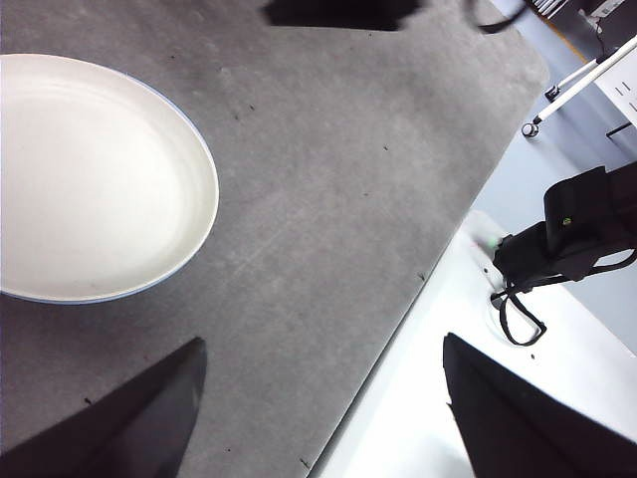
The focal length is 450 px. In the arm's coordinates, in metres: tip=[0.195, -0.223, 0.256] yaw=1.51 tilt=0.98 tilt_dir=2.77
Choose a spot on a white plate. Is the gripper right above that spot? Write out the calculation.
White plate: at (91, 179)
Where the gripper would land: (184, 450)
Offset right in the image ≈ -0.100 m
Offset up in the image ≈ 0.172 m
Image right, in the arm's axes = (cos(yaw), sin(yaw)) = (cos(1.51), sin(1.51)) = (0.061, 0.998)
Image up, in the arm's axes = (-sin(yaw), cos(yaw)) = (-0.998, 0.061)
Move = offset right * image right + offset up * image up = -0.100 * (0.061, 0.998) + 0.172 * (-0.998, 0.061) = (-0.178, -0.089) m
Goal = tip + move = (0.195, -0.223) + (-0.178, -0.089) = (0.017, -0.312) m
Distance to move = sqrt((-0.178)^2 + (-0.089)^2) = 0.199 m
Lined up (within 0.02 m)? 0.199 >= 0.02, so no
